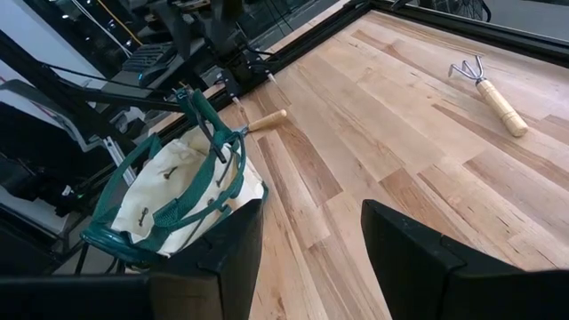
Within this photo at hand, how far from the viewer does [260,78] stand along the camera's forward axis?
0.75 meters

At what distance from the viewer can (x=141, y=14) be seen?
40.1cm

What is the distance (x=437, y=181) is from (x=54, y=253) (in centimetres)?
359.3

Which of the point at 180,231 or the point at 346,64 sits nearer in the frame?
the point at 180,231

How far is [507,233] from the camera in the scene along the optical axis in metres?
0.28

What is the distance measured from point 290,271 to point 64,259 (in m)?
3.35

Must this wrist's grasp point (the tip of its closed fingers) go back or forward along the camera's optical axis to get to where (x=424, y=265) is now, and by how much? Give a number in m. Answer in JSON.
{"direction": "back", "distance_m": 0.043}

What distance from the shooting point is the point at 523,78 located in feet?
1.24

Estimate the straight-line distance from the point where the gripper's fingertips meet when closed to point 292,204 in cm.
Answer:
32.4

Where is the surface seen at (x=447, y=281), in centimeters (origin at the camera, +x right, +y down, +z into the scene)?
(3.2, 2.5, 5.8)

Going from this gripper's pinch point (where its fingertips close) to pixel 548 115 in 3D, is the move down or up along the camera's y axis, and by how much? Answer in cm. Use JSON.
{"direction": "up", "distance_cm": 7.1}

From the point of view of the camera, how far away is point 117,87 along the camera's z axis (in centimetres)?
111.3

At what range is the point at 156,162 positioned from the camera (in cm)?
41.6

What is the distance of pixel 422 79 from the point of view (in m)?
0.47

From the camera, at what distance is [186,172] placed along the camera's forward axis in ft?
1.44

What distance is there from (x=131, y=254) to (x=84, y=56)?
3956mm

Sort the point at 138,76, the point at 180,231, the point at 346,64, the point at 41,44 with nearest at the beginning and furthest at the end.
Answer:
the point at 180,231
the point at 346,64
the point at 138,76
the point at 41,44

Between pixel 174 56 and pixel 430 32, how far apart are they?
947 millimetres

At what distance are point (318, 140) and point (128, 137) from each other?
0.55 m

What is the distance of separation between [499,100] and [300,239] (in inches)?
12.09

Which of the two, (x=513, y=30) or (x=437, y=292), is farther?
(x=513, y=30)

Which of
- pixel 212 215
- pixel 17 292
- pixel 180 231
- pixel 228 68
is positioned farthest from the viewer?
pixel 228 68

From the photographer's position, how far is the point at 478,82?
0.39 m

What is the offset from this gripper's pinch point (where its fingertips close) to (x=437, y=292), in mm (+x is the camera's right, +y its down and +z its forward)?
(21, 10, -48)

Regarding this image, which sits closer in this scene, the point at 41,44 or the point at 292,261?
the point at 292,261

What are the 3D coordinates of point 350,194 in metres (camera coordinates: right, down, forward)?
(0.083, 0.046, 0.392)

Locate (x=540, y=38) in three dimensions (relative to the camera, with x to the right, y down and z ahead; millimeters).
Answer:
(346, -169, 394)
